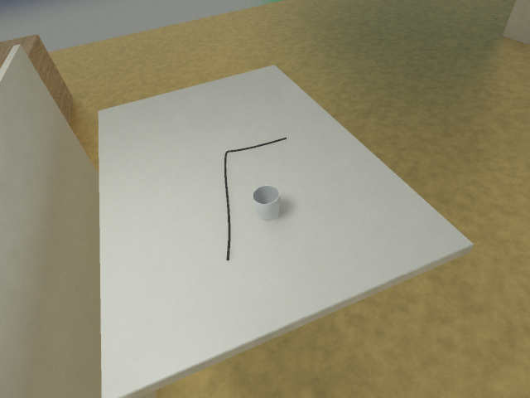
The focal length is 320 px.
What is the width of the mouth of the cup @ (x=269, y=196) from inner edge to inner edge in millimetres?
Roughly 58 mm.
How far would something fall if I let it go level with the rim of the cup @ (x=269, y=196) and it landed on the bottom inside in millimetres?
Roughly 55 mm.
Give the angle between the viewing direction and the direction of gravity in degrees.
Roughly 46 deg.
